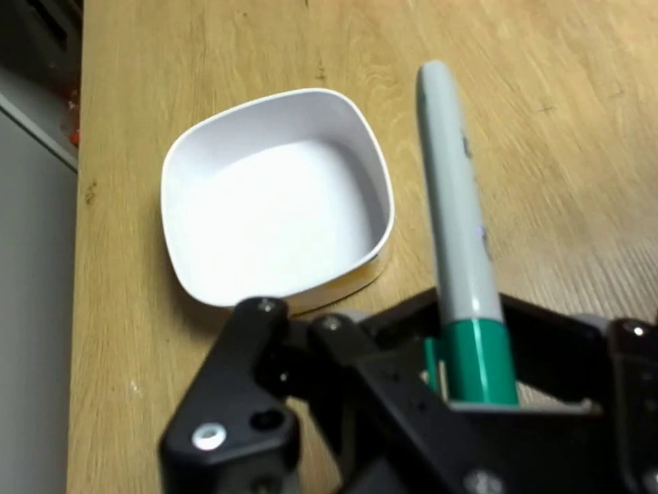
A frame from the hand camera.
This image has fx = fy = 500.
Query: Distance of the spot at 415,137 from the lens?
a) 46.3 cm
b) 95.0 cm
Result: a
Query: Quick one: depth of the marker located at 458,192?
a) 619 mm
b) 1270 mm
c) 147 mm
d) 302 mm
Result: c
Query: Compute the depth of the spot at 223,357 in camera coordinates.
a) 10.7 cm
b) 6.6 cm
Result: a
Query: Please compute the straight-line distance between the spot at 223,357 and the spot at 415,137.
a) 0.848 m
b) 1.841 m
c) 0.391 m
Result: c
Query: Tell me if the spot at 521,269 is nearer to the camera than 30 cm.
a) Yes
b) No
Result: b
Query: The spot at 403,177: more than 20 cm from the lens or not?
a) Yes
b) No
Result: a
